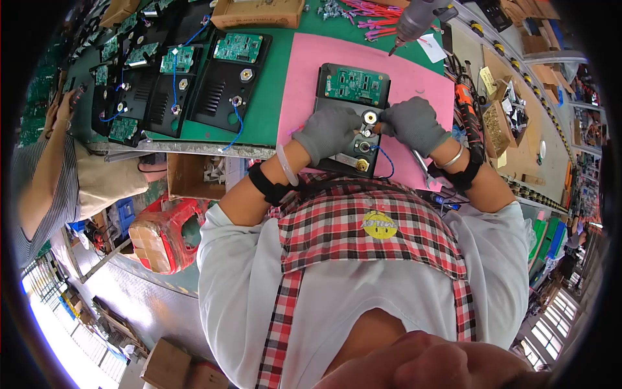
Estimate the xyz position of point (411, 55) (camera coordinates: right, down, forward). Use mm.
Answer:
(222, -302, 331)

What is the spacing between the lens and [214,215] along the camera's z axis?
278mm

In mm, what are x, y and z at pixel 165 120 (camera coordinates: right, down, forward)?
(-317, -150, 322)

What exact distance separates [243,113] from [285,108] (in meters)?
0.078

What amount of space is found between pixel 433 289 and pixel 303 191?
26.5cm

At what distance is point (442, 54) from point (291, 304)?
58.2 centimetres

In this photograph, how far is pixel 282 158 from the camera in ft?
0.935

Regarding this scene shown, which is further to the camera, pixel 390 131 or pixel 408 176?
pixel 408 176

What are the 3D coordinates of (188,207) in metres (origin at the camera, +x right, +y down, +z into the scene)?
(-0.637, 0.087, 0.880)

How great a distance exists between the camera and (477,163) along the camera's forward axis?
0.219 meters

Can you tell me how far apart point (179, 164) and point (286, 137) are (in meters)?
0.628

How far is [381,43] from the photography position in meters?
0.320

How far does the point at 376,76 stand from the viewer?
290mm

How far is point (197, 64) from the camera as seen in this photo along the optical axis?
287 millimetres

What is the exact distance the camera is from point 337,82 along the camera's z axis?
0.308 m

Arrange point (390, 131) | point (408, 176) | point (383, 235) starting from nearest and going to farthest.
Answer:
point (383, 235) < point (390, 131) < point (408, 176)

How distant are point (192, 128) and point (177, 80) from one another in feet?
0.371

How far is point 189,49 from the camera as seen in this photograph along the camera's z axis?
26.4 cm

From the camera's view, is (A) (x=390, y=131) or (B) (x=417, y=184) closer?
(A) (x=390, y=131)

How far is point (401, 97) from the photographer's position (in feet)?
1.156

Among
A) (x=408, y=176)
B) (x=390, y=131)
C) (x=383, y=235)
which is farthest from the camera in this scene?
(x=408, y=176)

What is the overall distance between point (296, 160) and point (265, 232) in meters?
0.111
